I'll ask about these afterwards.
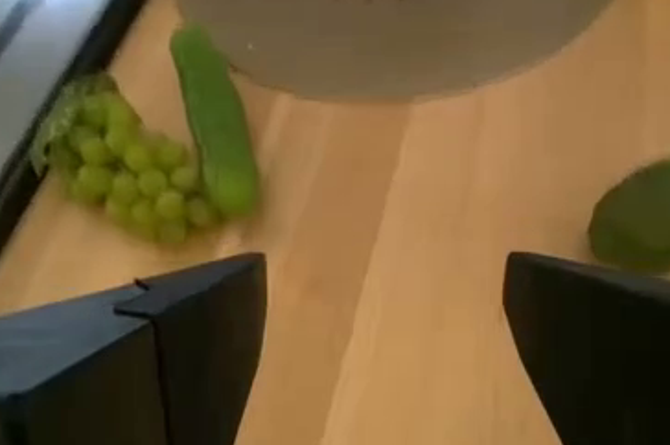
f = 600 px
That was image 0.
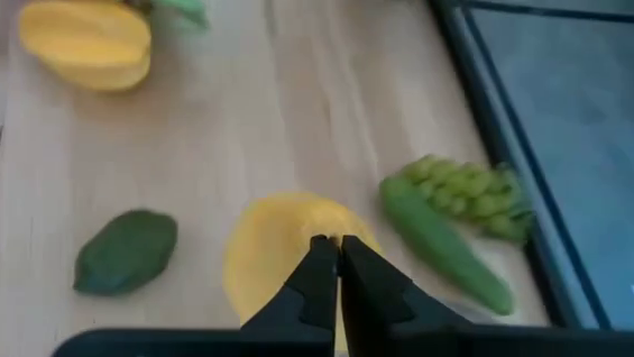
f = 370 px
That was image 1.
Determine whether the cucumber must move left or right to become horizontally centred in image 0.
Right
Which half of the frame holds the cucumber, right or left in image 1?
Right
